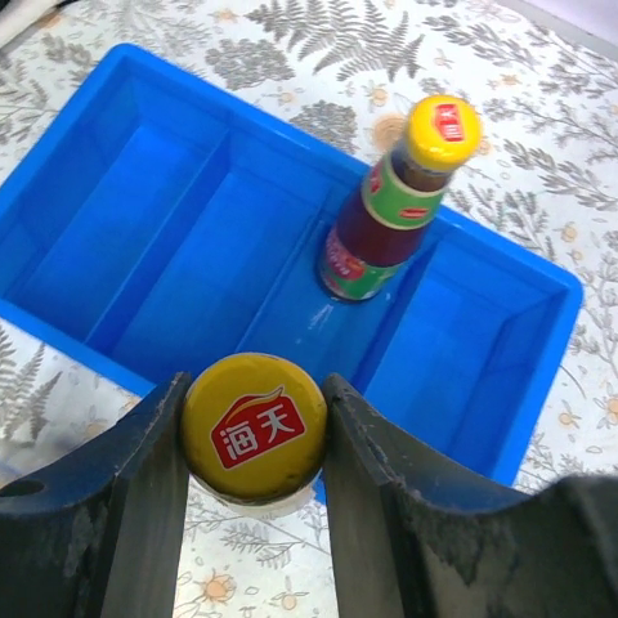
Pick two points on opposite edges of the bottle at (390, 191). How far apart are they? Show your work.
True size ≈ 4.0 cm
Edges: (367, 175), (430, 220)
Size in pixels = √((430 - 367)² + (220 - 175)²) = 77 px
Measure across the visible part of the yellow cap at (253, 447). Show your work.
True size ≈ 3.2 cm
Edges: (253, 353), (253, 502)
Size in pixels = 502 - 353 = 149 px
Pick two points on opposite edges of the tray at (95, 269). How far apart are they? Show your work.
True size ≈ 34.7 cm
Edges: (22, 161), (533, 423)
Size in pixels = √((533 - 22)² + (423 - 161)²) = 574 px
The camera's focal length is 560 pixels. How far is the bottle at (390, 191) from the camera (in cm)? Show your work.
Depth = focal length · true size / size in pixels = 560 · 4.0 / 77 = 29.1 cm
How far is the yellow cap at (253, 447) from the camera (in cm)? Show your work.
Depth = focal length · true size / size in pixels = 560 · 3.2 / 149 = 12.0 cm
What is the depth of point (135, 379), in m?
0.312
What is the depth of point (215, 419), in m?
0.119
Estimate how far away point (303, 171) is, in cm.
38.3
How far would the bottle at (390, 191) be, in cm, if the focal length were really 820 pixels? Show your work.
Depth = focal length · true size / size in pixels = 820 · 4.0 / 77 = 42.6 cm
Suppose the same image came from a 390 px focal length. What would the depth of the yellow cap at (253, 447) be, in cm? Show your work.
Depth = focal length · true size / size in pixels = 390 · 3.2 / 149 = 8.4 cm
